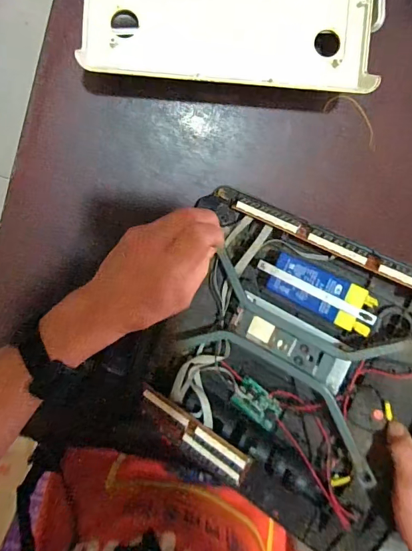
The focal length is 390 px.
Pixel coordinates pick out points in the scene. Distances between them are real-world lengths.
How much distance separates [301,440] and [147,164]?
389mm

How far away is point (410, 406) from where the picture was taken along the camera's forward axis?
1.494ft

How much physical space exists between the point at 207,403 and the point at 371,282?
0.778ft

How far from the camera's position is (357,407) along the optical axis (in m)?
0.475

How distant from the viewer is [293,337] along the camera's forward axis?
1.536ft

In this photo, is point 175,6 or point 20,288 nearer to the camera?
point 175,6

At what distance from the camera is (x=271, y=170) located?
0.524m

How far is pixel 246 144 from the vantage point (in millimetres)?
506

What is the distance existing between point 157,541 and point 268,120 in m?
0.485

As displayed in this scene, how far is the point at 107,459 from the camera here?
57.9 cm

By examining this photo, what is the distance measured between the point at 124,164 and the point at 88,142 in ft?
0.189

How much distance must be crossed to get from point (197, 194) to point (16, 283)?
0.905 feet

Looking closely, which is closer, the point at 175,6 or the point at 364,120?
the point at 175,6

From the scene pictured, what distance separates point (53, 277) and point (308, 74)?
1.389 feet

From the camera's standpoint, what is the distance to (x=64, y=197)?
0.511m

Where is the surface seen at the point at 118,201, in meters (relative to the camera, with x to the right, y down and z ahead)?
(-0.121, -0.108, 0.522)

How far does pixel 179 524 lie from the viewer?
477 mm

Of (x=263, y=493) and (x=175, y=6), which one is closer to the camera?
(x=175, y=6)

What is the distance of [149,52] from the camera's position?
41.0 cm

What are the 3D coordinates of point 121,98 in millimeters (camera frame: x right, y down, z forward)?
(-112, -239, 478)

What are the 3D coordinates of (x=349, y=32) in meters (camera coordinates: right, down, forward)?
(0.170, -0.290, 0.425)
